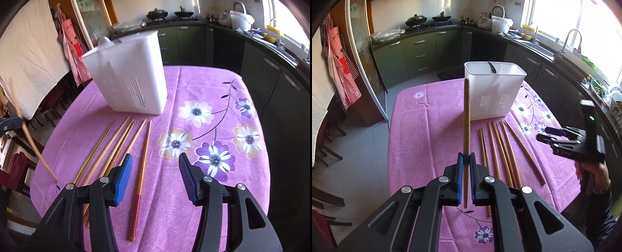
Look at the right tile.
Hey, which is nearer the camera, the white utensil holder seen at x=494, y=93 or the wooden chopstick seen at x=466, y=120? The wooden chopstick
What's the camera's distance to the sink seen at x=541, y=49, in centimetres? Approx. 89.5 centimetres
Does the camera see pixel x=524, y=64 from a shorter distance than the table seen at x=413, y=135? No
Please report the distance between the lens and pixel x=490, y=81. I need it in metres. Approx. 0.239 metres
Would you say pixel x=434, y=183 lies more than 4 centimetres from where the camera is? Yes
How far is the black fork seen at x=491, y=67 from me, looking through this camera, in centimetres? Approx. 26.4 centimetres
